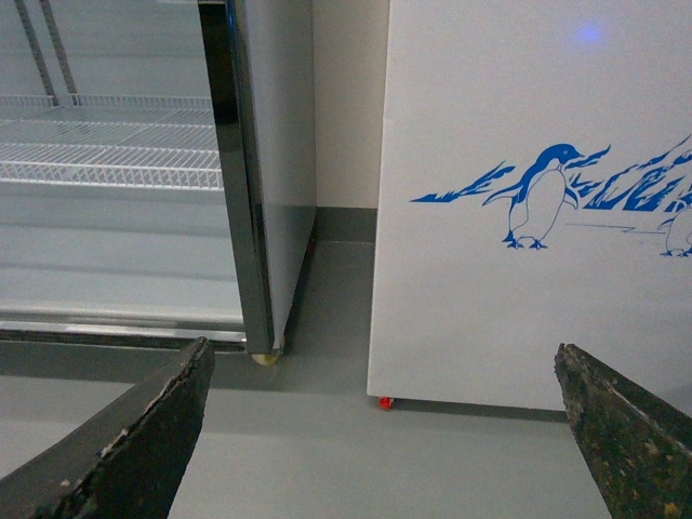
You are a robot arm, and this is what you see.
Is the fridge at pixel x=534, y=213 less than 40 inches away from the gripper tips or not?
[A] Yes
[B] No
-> [A]
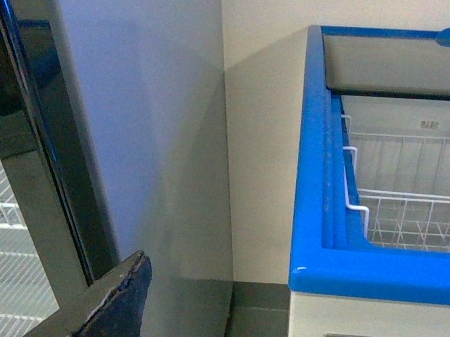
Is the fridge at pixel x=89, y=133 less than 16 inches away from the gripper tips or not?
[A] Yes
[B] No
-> [A]
